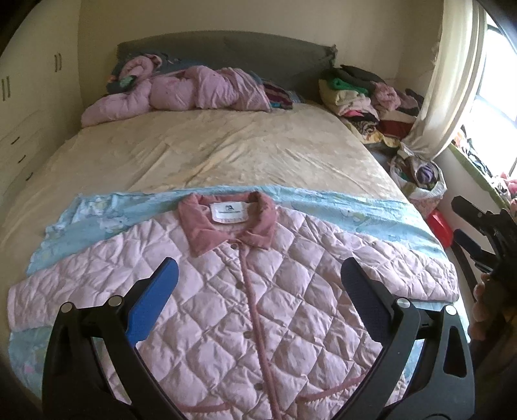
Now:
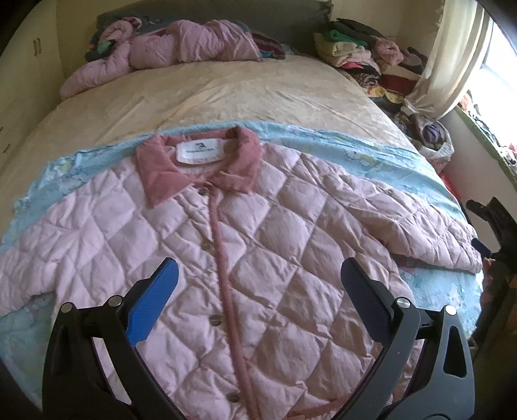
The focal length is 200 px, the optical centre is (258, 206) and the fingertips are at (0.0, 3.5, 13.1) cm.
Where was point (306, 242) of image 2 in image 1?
[308, 284]
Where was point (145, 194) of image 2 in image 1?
[189, 245]
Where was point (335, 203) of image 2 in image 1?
[329, 256]
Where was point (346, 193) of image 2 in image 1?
[338, 248]
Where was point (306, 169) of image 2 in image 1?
[309, 230]
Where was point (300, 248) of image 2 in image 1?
[304, 288]
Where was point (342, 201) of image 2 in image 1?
[334, 254]
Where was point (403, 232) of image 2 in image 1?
[380, 276]
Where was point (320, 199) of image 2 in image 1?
[318, 253]
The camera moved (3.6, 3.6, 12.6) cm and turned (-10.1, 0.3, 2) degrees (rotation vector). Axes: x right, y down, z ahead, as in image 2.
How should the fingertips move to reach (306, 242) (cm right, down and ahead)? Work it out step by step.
Match in image 1: (308, 284)
Lens distortion: small
Corrected for the turn = (308, 284) rotated by (10.1, -0.3, -2) degrees = (306, 244)
Disparity in y = 244 − 242 = 2 px, too small to triangulate
Depth by eye ≈ 26.9 cm
Right of the camera ≈ 6.7 cm
Down from the camera ≈ 5.1 cm
Offset = (right, down, depth) − fingertips = (6.7, 5.1, 26.9) − (0.0, 3.5, 13.1) = (6.7, 1.6, 13.8) cm
Between the fingers? no
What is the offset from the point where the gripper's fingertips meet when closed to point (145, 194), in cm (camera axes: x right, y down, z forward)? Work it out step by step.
Match in image 1: (189, 245)
Lens distortion: too large to triangulate
Depth by eye ≈ 28.5 cm
Right of the camera ≈ -18.3 cm
Down from the camera ≈ -1.9 cm
Offset = (right, down, depth) − fingertips = (-18.3, -1.9, 28.5) − (0.0, 3.5, 13.1) = (-18.3, -5.4, 15.4) cm
Between the fingers? no
